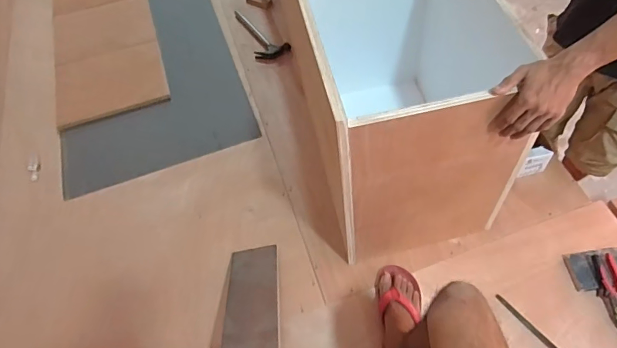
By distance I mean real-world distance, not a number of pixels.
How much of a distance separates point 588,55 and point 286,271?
0.86 meters

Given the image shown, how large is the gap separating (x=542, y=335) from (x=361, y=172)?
63.8 cm

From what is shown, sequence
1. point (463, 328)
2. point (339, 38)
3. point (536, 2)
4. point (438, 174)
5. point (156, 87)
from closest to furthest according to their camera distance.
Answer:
point (463, 328)
point (438, 174)
point (339, 38)
point (156, 87)
point (536, 2)

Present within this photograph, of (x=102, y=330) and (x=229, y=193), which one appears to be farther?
(x=229, y=193)

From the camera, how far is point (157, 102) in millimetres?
1611

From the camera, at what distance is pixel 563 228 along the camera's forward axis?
3.747ft

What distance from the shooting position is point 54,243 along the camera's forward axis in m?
1.33

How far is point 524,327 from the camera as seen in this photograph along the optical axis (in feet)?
3.40

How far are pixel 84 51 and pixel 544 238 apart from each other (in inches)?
70.18

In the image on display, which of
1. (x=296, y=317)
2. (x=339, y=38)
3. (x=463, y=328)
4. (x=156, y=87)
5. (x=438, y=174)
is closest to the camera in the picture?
(x=463, y=328)

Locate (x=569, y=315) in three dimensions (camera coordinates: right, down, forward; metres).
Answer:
(0.645, 0.350, 1.019)

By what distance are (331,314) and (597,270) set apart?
69.3 cm

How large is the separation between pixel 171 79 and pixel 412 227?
106.6 cm

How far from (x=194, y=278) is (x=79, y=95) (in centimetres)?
86.7

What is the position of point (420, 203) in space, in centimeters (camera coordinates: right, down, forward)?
(26.2, 6.7, 99.6)

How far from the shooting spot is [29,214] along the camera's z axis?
1418mm

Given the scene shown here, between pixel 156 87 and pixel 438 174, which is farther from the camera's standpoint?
pixel 156 87

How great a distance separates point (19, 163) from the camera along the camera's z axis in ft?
5.27

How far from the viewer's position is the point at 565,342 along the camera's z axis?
987 millimetres

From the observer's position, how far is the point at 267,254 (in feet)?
3.88

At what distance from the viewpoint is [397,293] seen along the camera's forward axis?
3.489ft

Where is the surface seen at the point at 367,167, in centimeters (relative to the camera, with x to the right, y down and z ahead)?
(11.4, -1.3, 81.9)

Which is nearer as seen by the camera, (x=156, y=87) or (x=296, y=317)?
(x=296, y=317)
